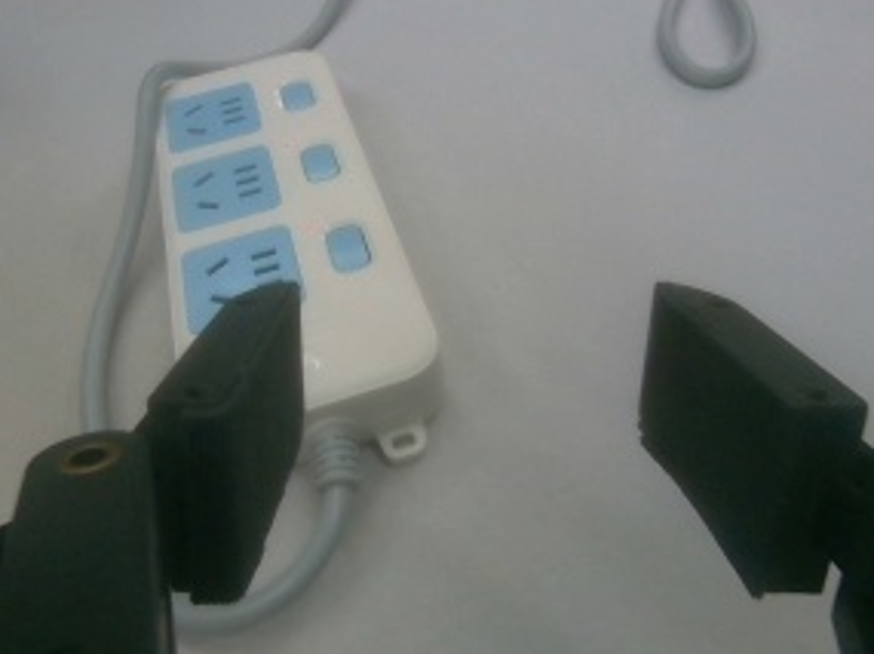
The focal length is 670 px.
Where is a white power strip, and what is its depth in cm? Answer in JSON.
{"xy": [271, 198], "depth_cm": 21.6}
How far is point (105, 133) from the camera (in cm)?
29.4
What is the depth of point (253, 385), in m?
0.08
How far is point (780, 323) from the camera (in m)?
0.20
